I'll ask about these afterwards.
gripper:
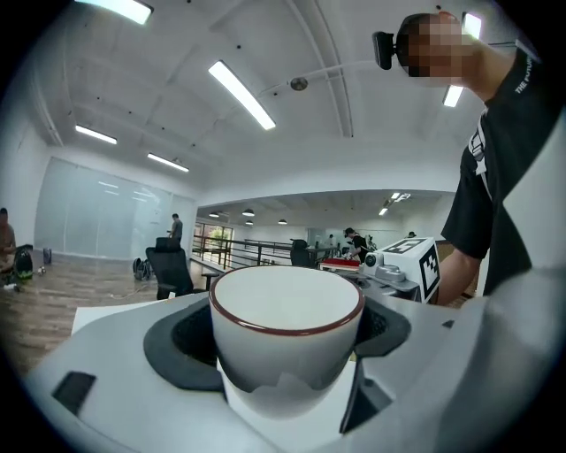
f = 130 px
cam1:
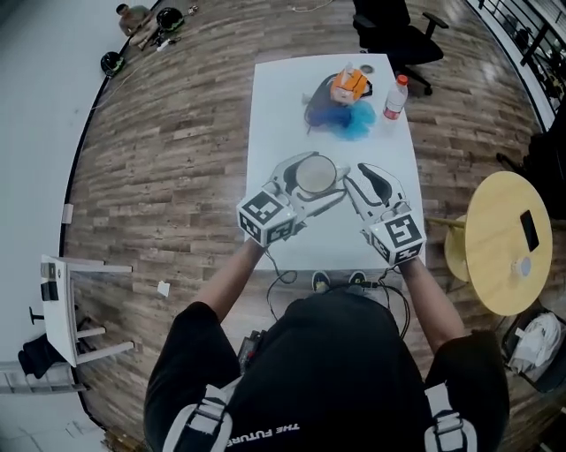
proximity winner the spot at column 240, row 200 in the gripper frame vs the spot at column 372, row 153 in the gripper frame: the spot at column 372, row 153 in the gripper frame
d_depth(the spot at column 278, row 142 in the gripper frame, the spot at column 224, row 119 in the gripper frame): 2.4 feet
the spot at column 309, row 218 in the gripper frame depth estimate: 17.2 feet
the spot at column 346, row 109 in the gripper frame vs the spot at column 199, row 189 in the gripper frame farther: the spot at column 199, row 189 in the gripper frame
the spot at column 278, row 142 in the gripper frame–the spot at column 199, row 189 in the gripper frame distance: 11.9 feet
